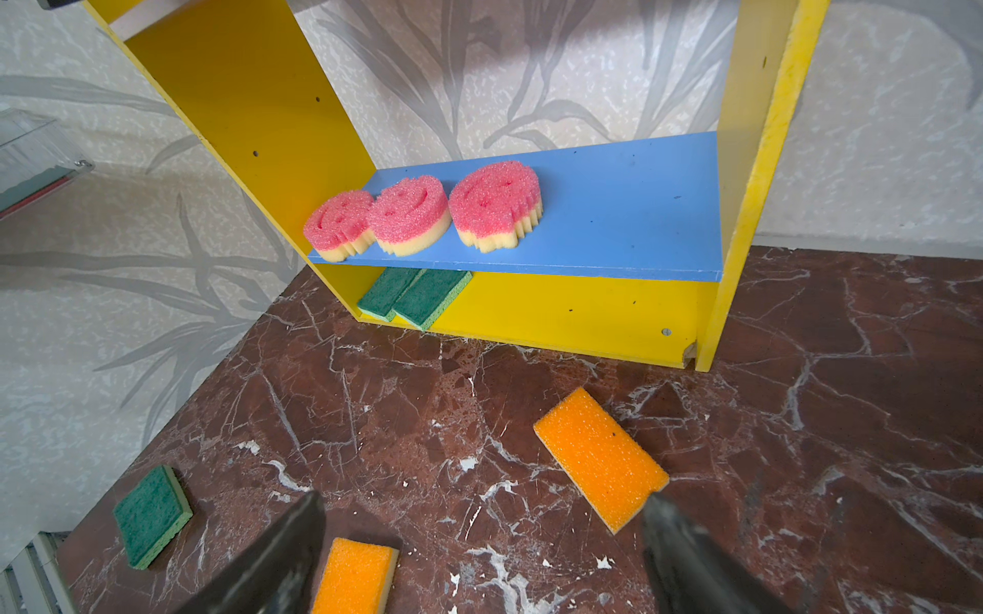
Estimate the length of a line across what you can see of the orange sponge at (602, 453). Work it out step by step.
Actual size ~ 6.9 cm
Edges: (573, 481), (625, 432)
Size in the image = sqrt((625 - 573)**2 + (481 - 432)**2) = 71 px
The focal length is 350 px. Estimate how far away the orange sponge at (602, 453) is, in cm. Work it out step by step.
Distance = focal length * actual size / size in the image = 350 * 6.9 / 71 = 34.0 cm
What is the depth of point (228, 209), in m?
0.682
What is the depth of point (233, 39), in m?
0.387
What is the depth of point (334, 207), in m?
0.470
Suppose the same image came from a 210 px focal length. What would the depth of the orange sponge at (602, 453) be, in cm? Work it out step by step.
Distance = focal length * actual size / size in the image = 210 * 6.9 / 71 = 20.4 cm
